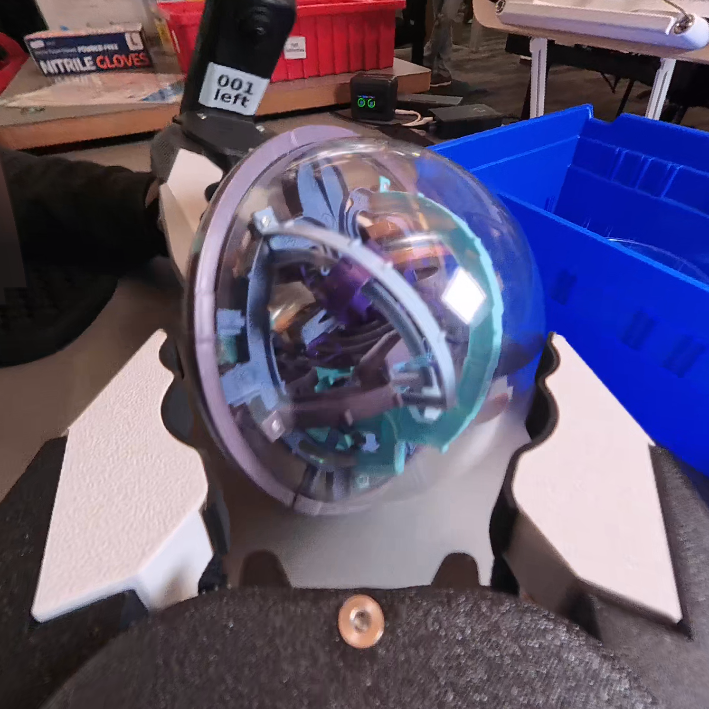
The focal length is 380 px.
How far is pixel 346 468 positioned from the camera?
0.127 m

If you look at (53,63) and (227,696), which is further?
(53,63)

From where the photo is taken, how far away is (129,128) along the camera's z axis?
60.7 centimetres

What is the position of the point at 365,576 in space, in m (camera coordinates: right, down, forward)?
(0.006, 0.104, 0.180)

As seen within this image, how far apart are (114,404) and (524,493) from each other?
0.092 metres

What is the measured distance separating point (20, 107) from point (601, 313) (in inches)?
34.04

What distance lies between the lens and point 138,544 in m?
0.063

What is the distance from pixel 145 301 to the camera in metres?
0.332

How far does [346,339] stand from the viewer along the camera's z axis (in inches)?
4.71

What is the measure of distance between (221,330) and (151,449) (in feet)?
0.159

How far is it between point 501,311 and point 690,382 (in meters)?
0.138

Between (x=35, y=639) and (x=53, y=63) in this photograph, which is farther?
(x=53, y=63)

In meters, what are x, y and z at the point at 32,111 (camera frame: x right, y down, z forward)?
(-0.494, -0.374, 0.601)

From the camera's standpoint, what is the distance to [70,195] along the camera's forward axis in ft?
1.049

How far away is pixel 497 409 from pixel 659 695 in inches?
3.50

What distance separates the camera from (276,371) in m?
0.122

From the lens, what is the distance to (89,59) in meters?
0.797

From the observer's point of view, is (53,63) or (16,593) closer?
(16,593)

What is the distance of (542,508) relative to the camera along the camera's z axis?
6.7 centimetres

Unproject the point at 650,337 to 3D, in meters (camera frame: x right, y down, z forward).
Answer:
(0.153, -0.009, 0.192)

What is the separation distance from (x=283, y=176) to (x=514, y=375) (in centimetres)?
10.3
